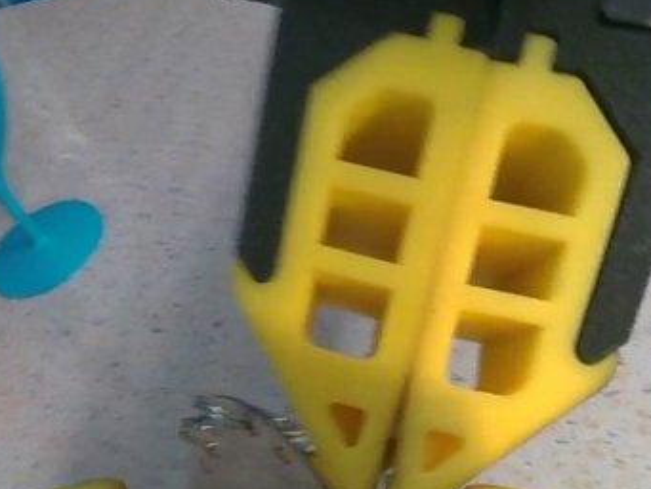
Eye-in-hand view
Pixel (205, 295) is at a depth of 0.359 m.
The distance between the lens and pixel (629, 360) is 0.276 m.
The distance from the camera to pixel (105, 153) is 0.471 m.
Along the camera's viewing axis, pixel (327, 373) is 0.096 m out.
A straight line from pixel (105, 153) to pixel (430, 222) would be 0.413 m long.
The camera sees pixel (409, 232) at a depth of 0.092 m.
